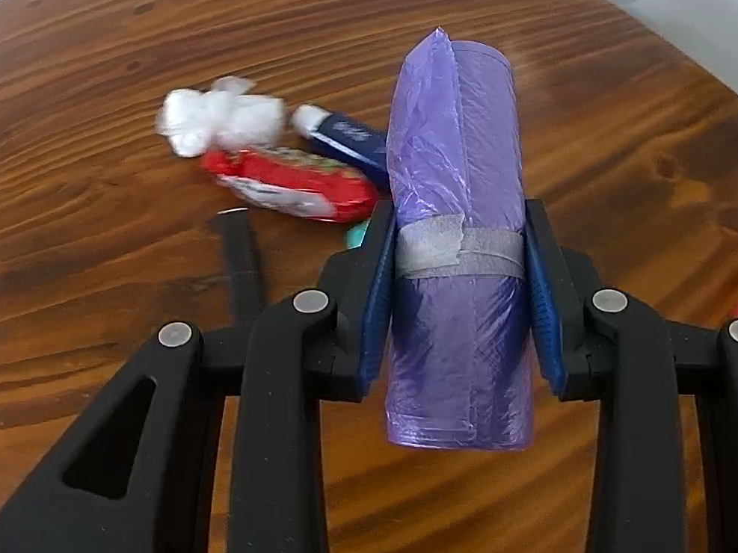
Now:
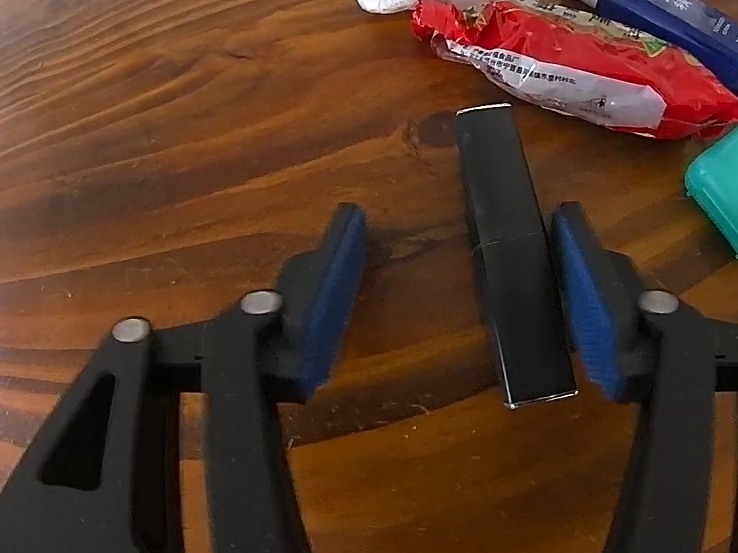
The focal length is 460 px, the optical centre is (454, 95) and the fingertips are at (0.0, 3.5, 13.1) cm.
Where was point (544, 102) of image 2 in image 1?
[268, 205]
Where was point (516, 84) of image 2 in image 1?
[252, 197]
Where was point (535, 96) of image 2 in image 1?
[263, 202]
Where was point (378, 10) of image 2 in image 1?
[186, 155]
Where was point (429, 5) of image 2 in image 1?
[210, 153]
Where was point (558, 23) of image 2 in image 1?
[275, 160]
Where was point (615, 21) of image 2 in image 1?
[313, 153]
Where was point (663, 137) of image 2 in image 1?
[339, 221]
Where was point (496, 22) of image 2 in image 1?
[243, 162]
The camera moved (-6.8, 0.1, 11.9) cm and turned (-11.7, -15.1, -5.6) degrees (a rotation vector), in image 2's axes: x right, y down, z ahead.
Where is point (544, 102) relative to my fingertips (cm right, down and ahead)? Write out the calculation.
Match in image 1: (268, 205)
Lens distortion: too large to triangulate
Depth ≈ 14.3 cm
Right of the camera = (x − centre x) × depth ÷ focal length = (544 − 454) × 14.3 ÷ 460 = 2.8 cm
Down from the camera = (y − centre y) × depth ÷ focal length = (102 − 95) × 14.3 ÷ 460 = 0.2 cm
Offset = (right, down, depth) − fingertips = (2.8, 0.2, 14.3) − (0.0, 3.5, 13.1) = (2.8, -3.3, 1.2) cm
Would closing now pinch that exact spot? no
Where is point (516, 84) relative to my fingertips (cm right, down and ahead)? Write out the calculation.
Match in image 1: (252, 197)
Lens distortion: too large to triangulate
Depth ≈ 14.3 cm
Right of the camera = (x − centre x) × depth ÷ focal length = (516 − 454) × 14.3 ÷ 460 = 1.9 cm
Down from the camera = (y − centre y) × depth ÷ focal length = (84 − 95) × 14.3 ÷ 460 = -0.3 cm
Offset = (right, down, depth) − fingertips = (1.9, -0.3, 14.3) − (0.0, 3.5, 13.1) = (1.9, -3.8, 1.2) cm
Would closing now pinch that exact spot? no
